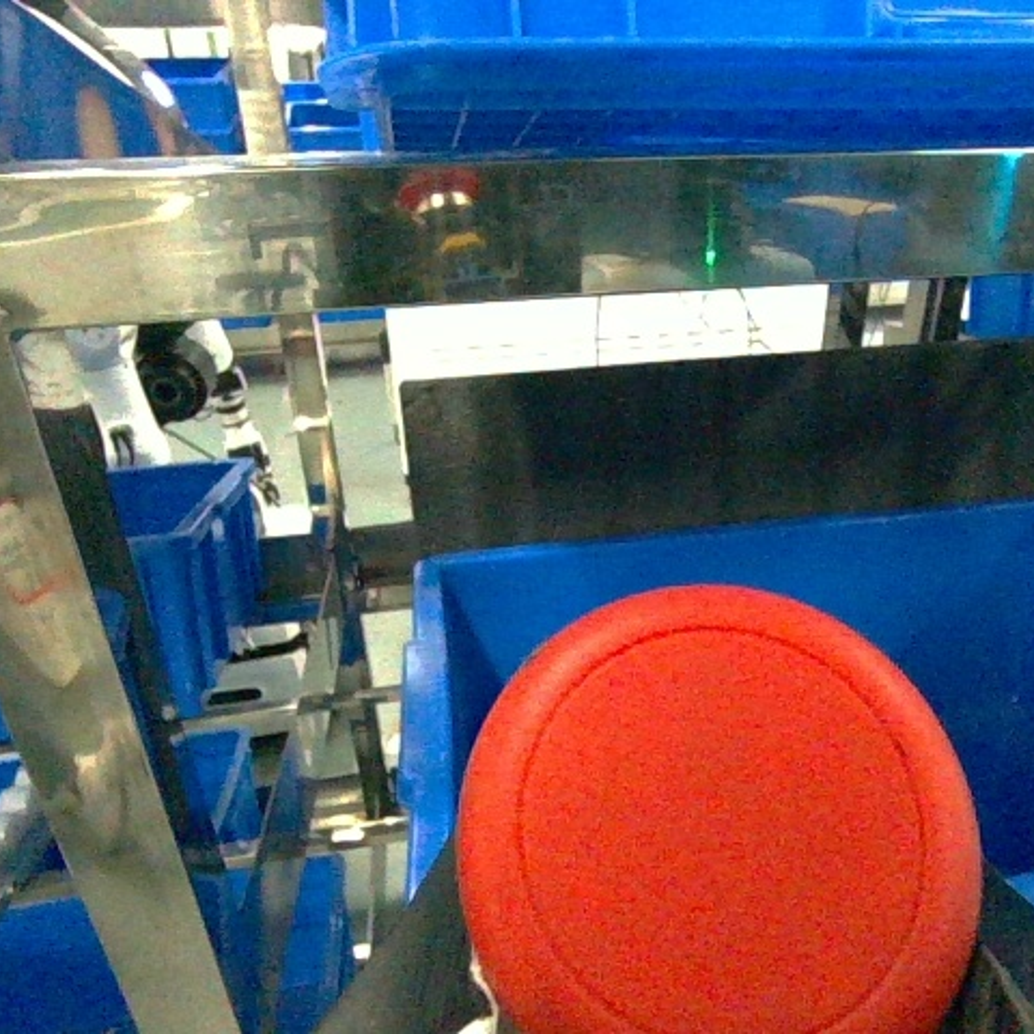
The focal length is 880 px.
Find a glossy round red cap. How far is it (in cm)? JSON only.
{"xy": [718, 834], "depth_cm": 6.4}
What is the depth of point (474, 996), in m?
0.062
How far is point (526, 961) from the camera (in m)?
0.061
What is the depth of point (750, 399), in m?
0.569
